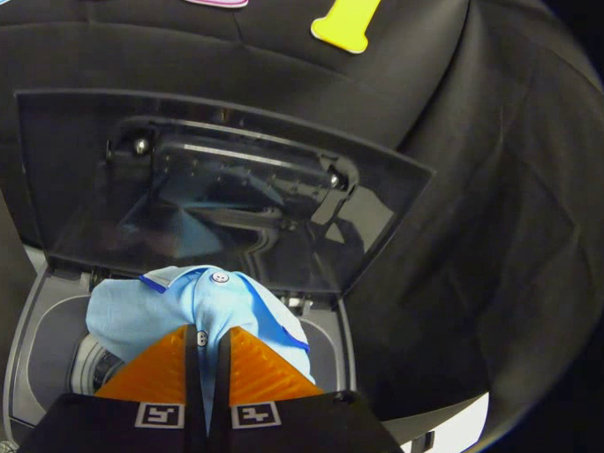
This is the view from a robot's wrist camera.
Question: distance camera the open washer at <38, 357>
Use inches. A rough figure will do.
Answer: 7 inches

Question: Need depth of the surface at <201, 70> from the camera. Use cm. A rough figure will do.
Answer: 49 centimetres

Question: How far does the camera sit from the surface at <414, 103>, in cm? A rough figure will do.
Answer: 70 centimetres

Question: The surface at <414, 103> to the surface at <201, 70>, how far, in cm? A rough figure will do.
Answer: 57 centimetres

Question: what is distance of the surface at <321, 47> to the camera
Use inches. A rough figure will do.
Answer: 21 inches

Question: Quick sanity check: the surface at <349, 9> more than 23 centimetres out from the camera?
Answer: yes

